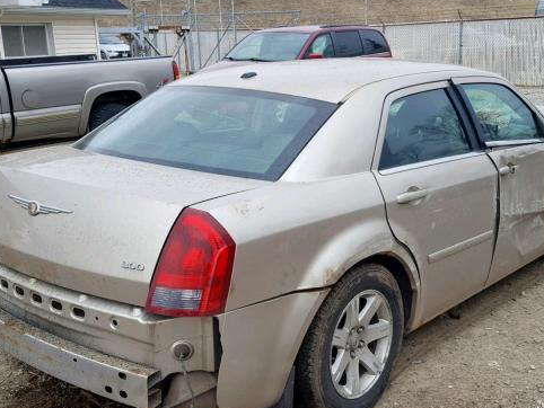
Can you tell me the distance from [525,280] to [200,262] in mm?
3421

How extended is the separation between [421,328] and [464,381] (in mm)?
695

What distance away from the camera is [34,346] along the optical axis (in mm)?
2832

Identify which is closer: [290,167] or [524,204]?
[290,167]

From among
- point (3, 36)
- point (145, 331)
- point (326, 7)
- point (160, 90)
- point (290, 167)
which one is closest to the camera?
point (145, 331)

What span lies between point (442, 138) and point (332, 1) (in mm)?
65385

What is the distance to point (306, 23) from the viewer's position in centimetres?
5775

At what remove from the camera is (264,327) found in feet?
8.78

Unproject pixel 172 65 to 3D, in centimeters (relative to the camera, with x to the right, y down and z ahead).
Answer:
(-148, -205, 1015)

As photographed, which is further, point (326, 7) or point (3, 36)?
point (326, 7)

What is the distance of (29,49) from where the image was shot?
16.6 meters

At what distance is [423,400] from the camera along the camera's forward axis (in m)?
3.45

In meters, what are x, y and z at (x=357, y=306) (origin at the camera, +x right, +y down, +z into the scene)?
(0.39, 0.47, 3.12)

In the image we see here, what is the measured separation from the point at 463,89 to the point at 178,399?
101 inches

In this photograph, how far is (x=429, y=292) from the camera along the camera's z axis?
11.8 ft

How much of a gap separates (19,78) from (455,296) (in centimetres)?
654

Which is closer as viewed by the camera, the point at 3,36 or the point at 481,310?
the point at 481,310

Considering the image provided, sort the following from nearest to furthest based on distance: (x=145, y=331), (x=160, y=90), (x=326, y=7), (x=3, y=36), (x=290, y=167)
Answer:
(x=145, y=331), (x=290, y=167), (x=160, y=90), (x=3, y=36), (x=326, y=7)

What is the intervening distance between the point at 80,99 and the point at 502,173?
6.48m

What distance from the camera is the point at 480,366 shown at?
12.5 ft

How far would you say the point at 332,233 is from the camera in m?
2.94

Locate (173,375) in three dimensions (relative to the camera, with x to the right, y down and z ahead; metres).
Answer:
(-0.38, 0.66, 2.60)

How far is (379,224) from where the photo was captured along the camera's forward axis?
317 centimetres
